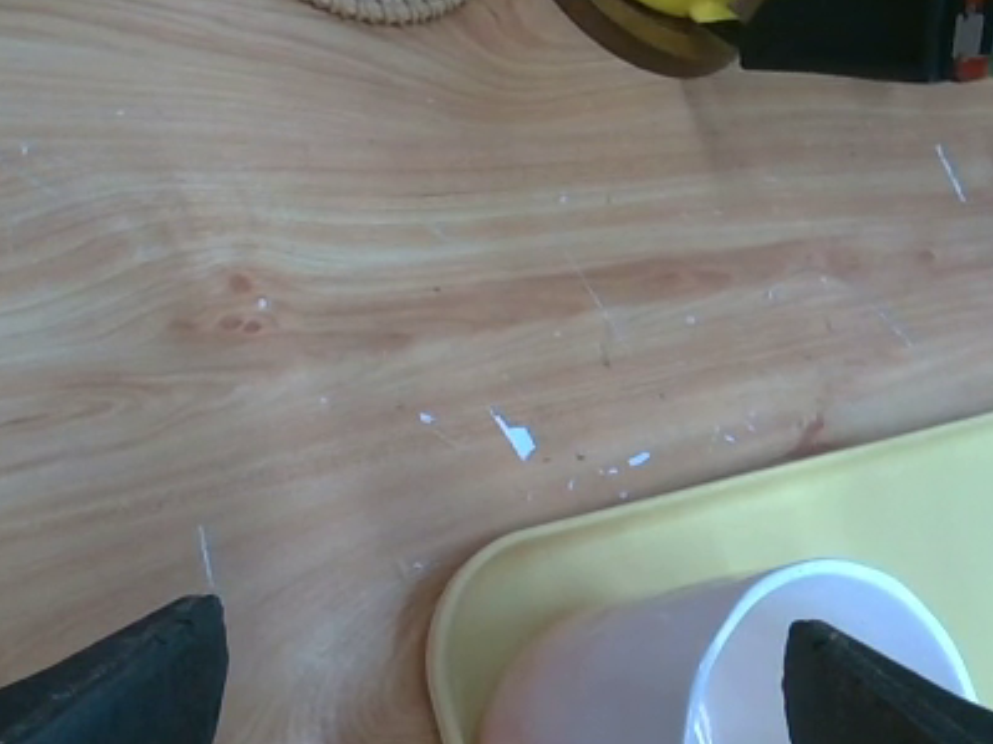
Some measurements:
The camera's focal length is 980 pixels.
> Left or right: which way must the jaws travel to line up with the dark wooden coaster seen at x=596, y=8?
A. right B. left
A.
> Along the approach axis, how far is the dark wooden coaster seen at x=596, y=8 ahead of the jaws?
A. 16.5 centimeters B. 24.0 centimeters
B.
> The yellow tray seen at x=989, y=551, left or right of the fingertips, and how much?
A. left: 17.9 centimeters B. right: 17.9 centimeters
B.
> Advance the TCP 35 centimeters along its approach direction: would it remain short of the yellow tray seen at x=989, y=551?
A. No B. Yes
A.
